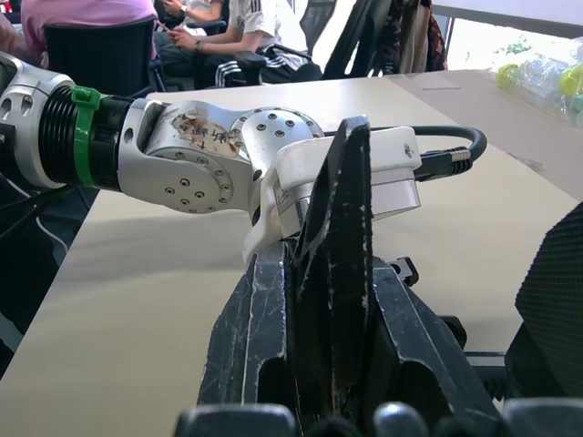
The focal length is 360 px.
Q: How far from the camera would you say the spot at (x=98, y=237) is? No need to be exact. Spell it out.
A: twenty-seven centimetres
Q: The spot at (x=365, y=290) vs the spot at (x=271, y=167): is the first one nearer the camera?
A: yep
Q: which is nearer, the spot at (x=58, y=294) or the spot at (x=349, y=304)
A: the spot at (x=349, y=304)
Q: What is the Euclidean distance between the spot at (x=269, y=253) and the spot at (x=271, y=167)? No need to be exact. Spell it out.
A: six centimetres
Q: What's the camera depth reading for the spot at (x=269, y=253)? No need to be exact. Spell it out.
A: eight centimetres
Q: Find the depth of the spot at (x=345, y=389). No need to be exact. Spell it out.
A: seven centimetres
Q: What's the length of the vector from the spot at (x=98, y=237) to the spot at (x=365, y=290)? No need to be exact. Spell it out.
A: twenty-six centimetres
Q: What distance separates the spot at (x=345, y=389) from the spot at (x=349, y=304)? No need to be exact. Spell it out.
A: two centimetres
